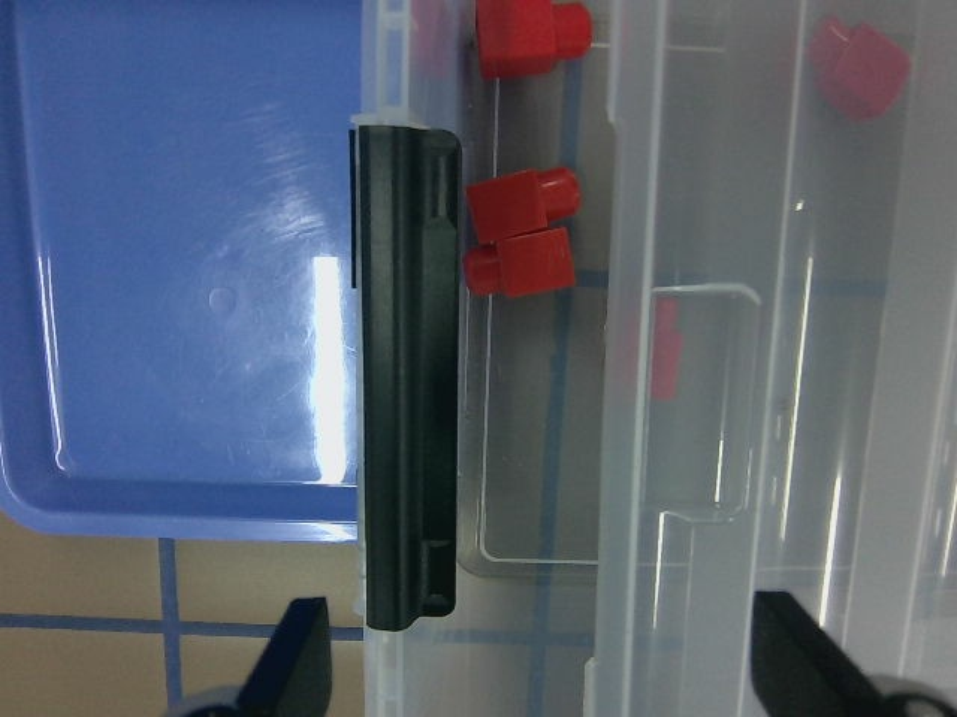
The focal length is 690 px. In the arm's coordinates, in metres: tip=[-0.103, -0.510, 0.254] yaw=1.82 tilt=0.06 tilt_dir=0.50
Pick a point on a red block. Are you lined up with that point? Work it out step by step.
Red block: at (524, 36)
Spot straight below the gripper: (500, 389)
Gap right in the picture ≈ 0.013 m
Gap up in the picture ≈ 0.179 m
Picture right, in the arm's axes = (cos(yaw), sin(yaw)) = (cos(1.82), sin(1.82)) = (-0.247, 0.969)
Picture up, in the arm's axes = (-sin(yaw), cos(yaw)) = (-0.969, -0.247)
Move = gap right × picture right + gap up × picture up = 0.013 × (-0.247, 0.969) + 0.179 × (-0.969, -0.247) = (-0.177, -0.032) m
Goal = tip + move = (-0.103, -0.510) + (-0.177, -0.032) = (-0.280, -0.542) m
Distance to move = √((-0.177)² + (-0.032)²) = 0.180 m
Lined up (within 0.02 m)? 0.180 ≥ 0.02, so no
